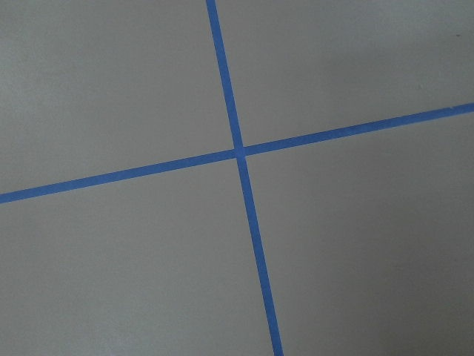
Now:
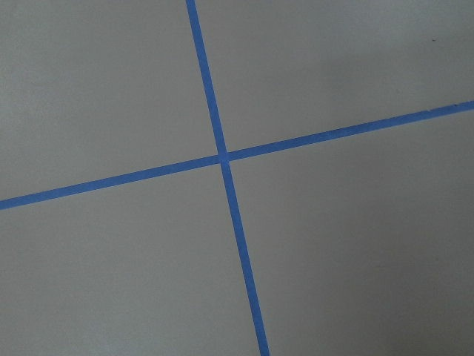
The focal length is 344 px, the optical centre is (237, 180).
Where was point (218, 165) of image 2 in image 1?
[234, 160]
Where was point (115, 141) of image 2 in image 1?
[130, 133]
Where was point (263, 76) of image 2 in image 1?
[282, 68]
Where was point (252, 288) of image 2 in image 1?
[266, 286]
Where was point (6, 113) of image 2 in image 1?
[19, 103]
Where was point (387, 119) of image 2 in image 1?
[409, 116]
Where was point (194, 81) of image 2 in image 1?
[211, 73]
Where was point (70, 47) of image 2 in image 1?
[85, 36]
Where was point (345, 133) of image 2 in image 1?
[365, 129]
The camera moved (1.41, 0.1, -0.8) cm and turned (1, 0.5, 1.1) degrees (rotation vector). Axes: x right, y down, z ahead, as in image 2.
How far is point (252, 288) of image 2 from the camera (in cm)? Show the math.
Same point in image 1: (266, 286)
Lens distortion: small
Corrected for the turn = (266, 286) rotated by (-1, -0.5, -1.1) degrees = (265, 292)
Disparity in x = 265 - 252 = 13 px
Pixels from centre = 265 - 237 = 28 px
Depth = (focal length * move right - pixels from centre * move ahead) / disparity = (344 * 1.41 - 28 * (-0.8)) / 13 = (485.04 - (-22.4)) / 13 = 507.44 / 13 = 39.0 cm
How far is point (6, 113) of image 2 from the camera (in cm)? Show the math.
Same point in image 1: (19, 103)
Lens distortion: small
Corrected for the turn = (19, 103) rotated by (-1, -0.5, -1.1) degrees = (14, 113)
Disparity in x = 14 - 6 = 8 px, too small to triangulate
Estimated depth ~ 38.7 cm
